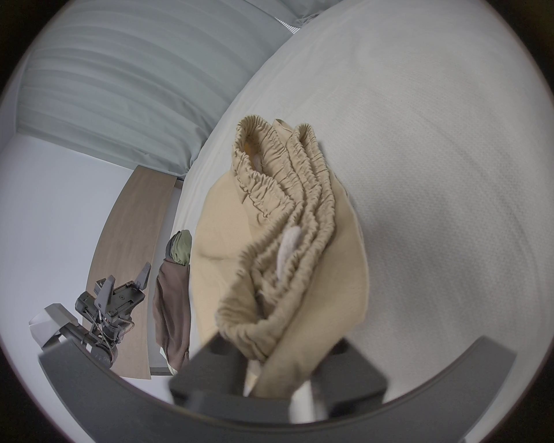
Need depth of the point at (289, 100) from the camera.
~207 mm
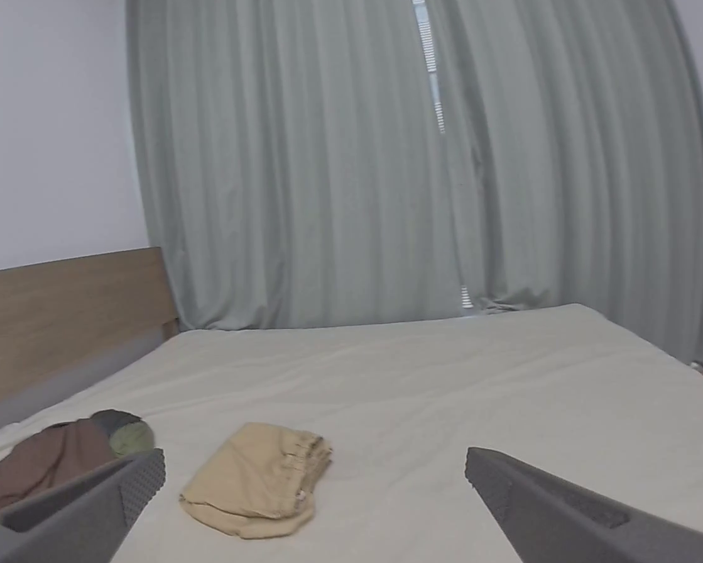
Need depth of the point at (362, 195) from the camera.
~1387 mm
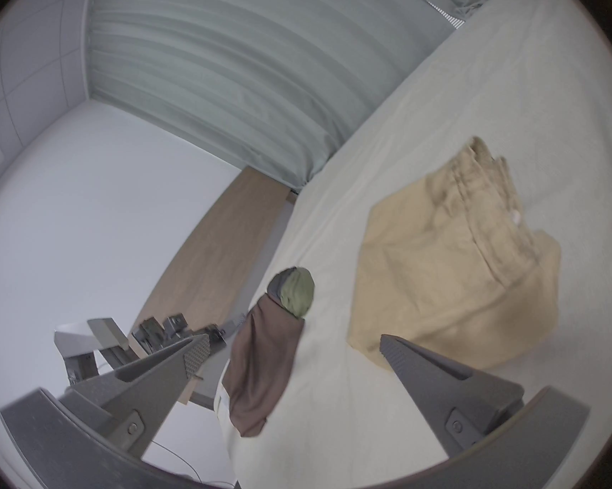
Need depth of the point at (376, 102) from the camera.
~810 mm
